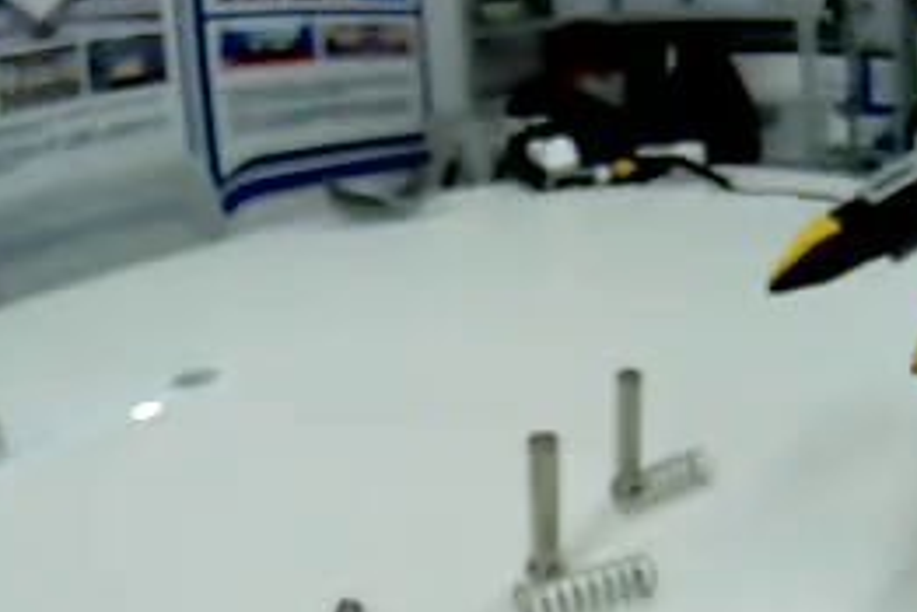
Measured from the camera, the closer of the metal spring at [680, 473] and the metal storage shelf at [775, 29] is the metal spring.
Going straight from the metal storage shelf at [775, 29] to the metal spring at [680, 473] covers 270.6 centimetres.
